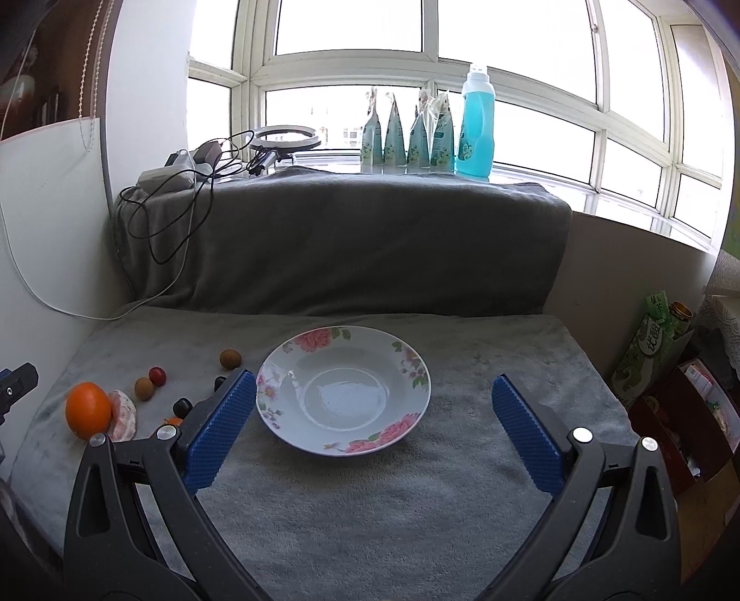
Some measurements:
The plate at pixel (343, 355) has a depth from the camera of 33.8 cm.
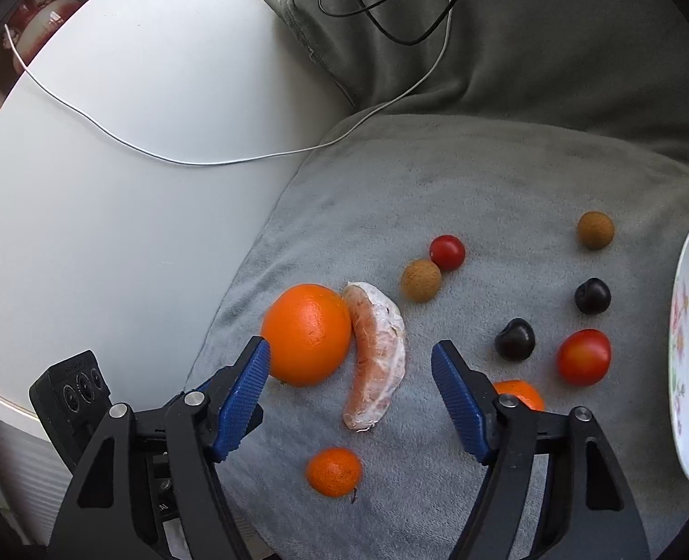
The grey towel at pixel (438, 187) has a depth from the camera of 22.0 cm.
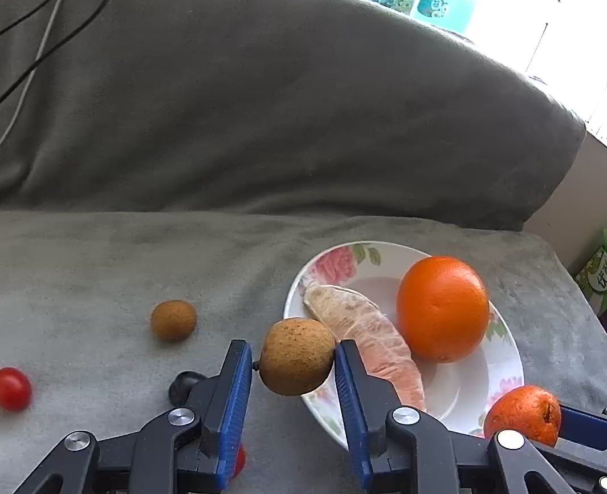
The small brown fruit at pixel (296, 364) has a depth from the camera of 11.2 cm.
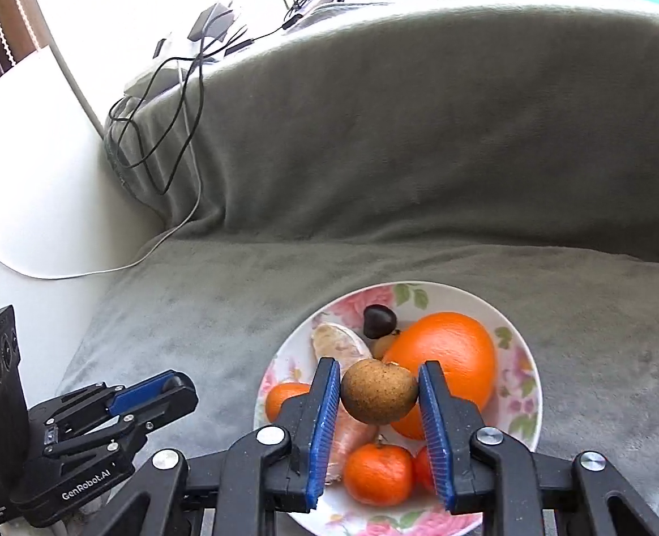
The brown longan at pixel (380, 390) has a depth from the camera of 11.6 cm.
